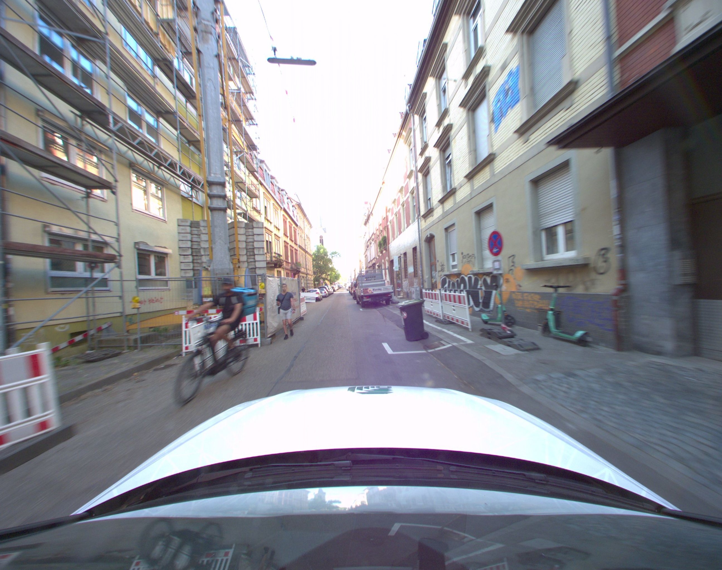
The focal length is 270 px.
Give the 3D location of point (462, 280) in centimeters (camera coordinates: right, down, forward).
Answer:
(394, -9, 1105)

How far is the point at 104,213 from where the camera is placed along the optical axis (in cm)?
823

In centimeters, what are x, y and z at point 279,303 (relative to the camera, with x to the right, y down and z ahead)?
(-268, 61, 833)

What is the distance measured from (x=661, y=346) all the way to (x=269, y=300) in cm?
834

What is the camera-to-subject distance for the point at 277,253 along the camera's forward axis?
98.0 feet

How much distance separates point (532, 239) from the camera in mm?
6900

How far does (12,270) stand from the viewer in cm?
575

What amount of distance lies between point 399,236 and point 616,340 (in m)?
19.0

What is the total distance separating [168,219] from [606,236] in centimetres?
1425

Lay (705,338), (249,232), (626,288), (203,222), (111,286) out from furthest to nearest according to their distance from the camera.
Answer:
1. (249,232)
2. (203,222)
3. (111,286)
4. (626,288)
5. (705,338)

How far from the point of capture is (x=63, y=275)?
272 inches

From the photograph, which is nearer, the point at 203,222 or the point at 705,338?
the point at 705,338

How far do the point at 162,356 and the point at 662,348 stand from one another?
10013mm

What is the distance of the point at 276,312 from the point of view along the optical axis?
857 centimetres

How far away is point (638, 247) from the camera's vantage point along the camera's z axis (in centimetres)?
440

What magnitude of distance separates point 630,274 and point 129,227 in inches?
528

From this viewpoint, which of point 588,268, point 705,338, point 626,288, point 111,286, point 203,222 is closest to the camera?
point 705,338

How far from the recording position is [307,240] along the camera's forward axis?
54372 millimetres

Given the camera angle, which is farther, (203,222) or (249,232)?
(249,232)

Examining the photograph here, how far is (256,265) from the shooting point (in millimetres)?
11671

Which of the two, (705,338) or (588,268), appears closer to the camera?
(705,338)

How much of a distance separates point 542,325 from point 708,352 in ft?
7.90

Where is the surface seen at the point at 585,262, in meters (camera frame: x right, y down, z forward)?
(4.36, -0.40, 5.37)
